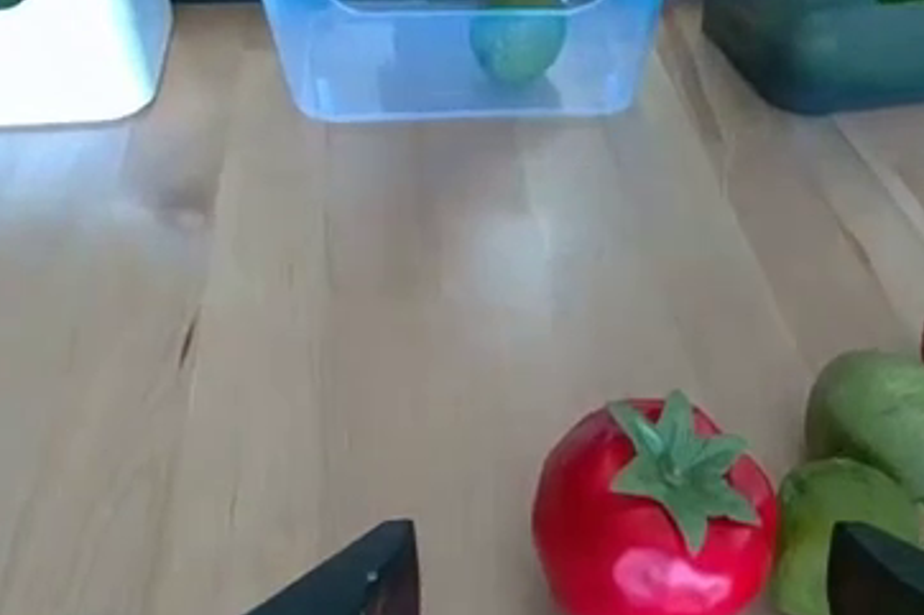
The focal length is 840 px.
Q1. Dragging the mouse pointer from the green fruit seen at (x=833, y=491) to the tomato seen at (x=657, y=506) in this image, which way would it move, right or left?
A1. left

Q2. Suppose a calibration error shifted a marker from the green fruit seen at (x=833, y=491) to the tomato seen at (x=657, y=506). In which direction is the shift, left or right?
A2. left

